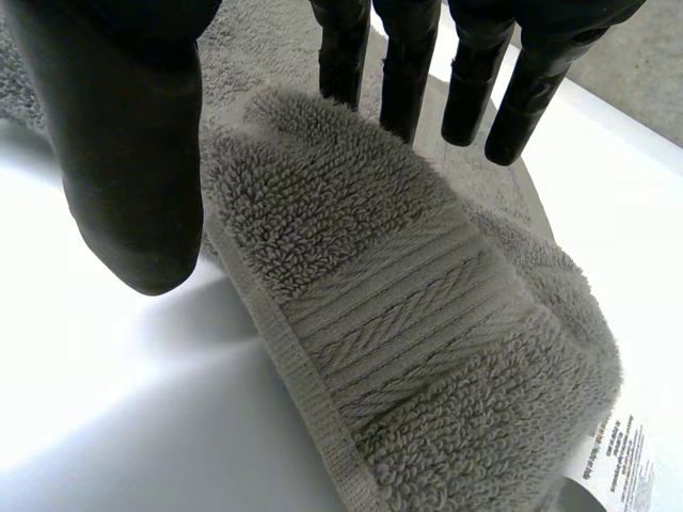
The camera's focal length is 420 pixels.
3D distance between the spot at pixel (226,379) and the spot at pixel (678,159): 61.9 centimetres
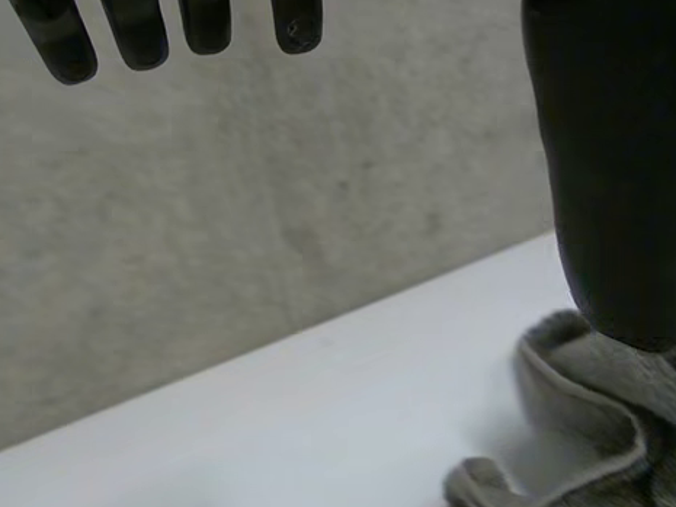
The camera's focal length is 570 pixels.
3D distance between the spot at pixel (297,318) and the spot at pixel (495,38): 44.8 centimetres
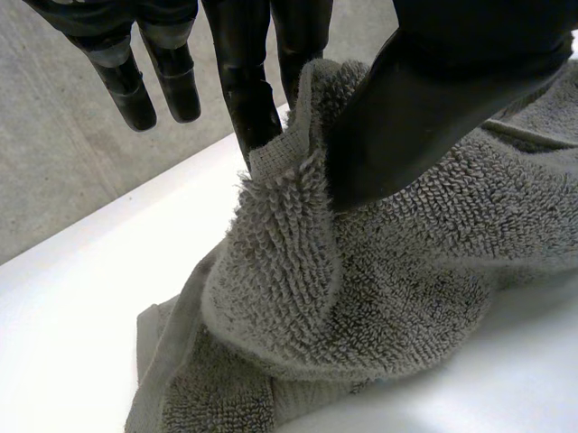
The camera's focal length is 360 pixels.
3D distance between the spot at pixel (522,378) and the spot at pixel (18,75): 72.5 centimetres
